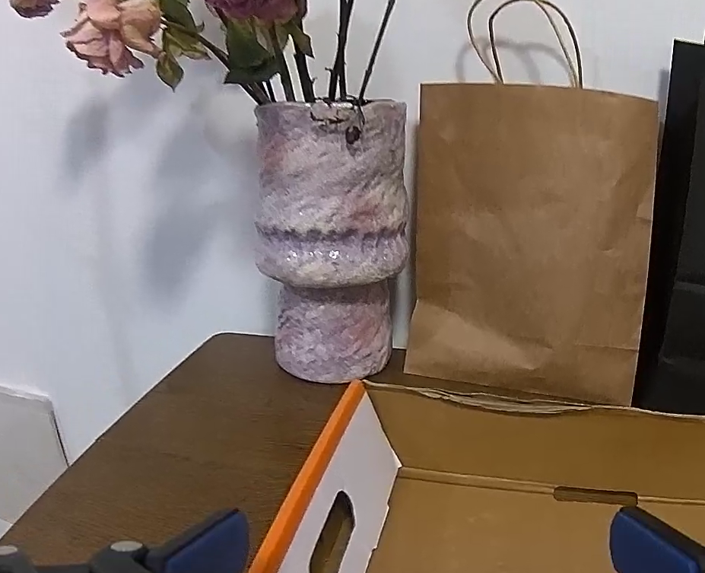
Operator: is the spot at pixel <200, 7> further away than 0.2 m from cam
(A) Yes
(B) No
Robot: A
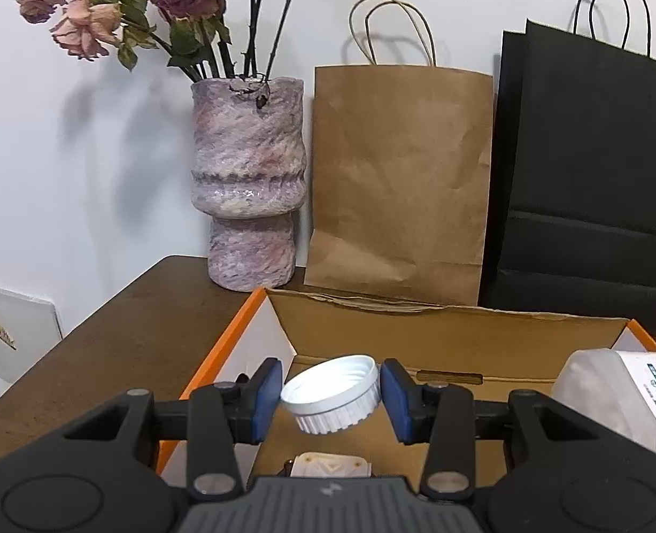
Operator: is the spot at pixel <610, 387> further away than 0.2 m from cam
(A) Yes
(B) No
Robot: B
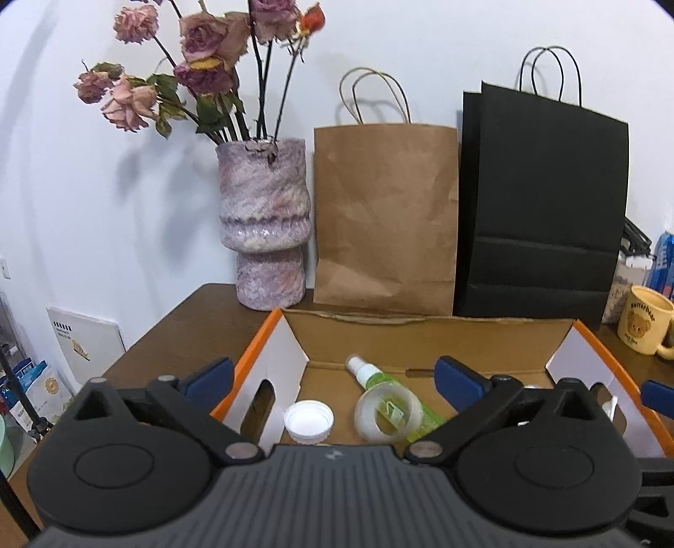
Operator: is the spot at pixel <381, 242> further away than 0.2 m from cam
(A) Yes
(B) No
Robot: A
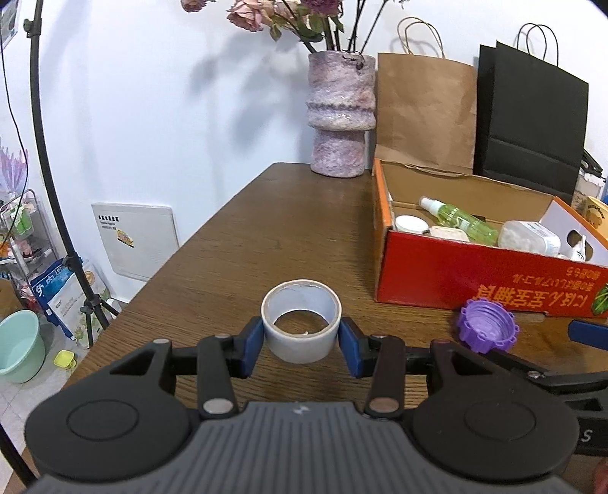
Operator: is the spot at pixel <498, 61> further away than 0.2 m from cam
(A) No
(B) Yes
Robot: B
